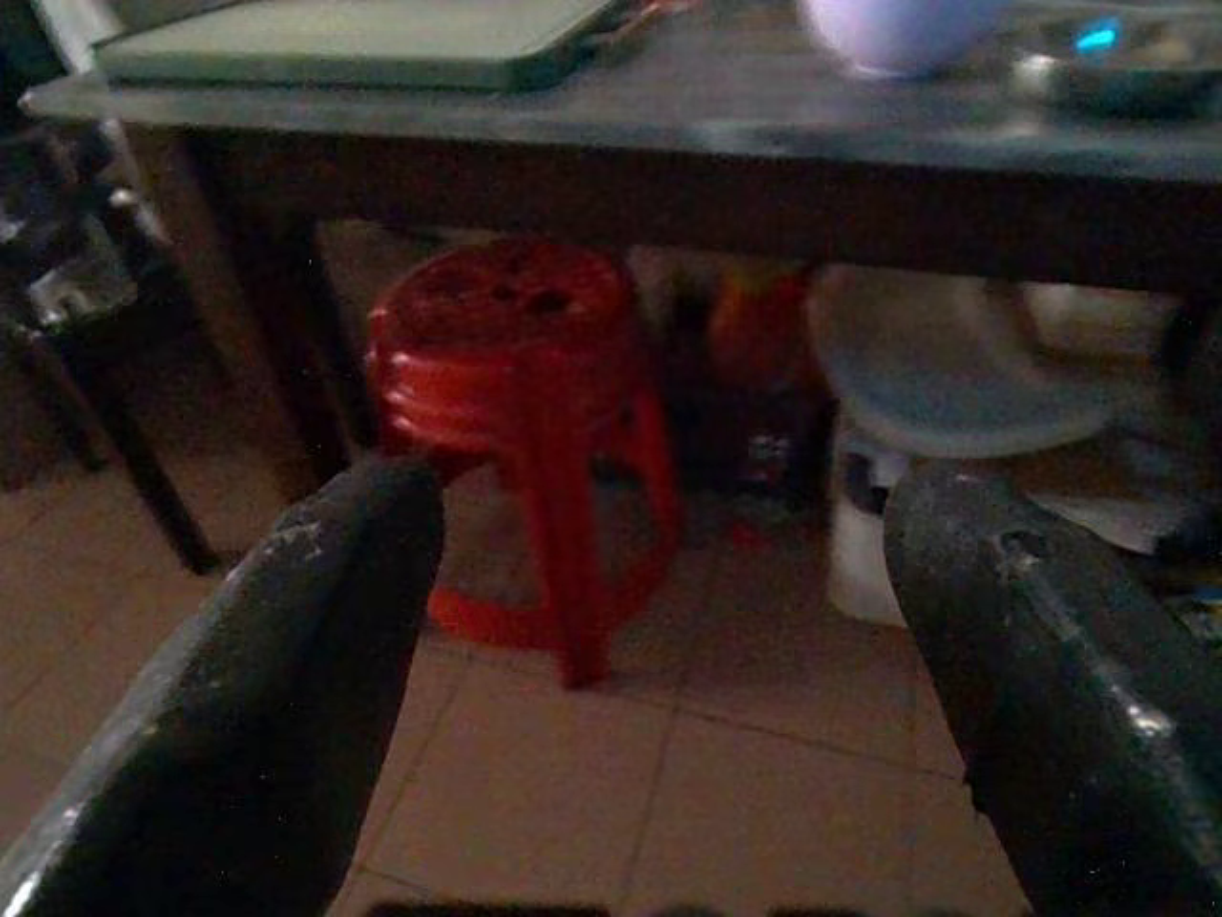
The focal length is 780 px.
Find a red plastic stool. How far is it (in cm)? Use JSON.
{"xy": [526, 409], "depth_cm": 73.8}
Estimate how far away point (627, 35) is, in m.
0.597
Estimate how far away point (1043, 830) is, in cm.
6.7
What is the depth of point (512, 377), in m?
0.726
